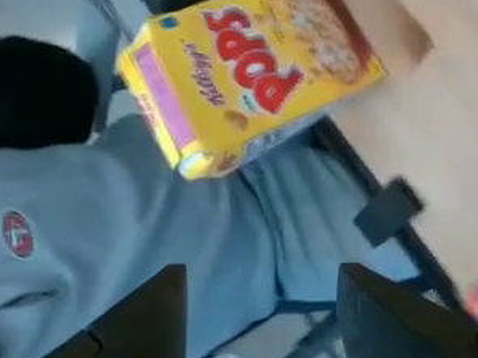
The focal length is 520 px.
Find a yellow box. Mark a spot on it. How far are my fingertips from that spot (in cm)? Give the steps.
Where the fingertips would meet: pixel (262, 287), depth ≈ 10.9 cm
Yellow box: pixel (237, 65), depth ≈ 25.1 cm
Ahead = object depth − fingertip depth = 25.1 − 10.9 = 14.2 cm
Right of the fingertips ≈ 0.2 cm
Down from the fingertips ≈ -8.3 cm
Total distance = √(ahead² + right² + down²) = √(14.2² + 0.2² + (-8.3)²) = 16.4 cm
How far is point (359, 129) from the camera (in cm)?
32.0
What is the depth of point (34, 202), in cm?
59.6
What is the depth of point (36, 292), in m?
0.566
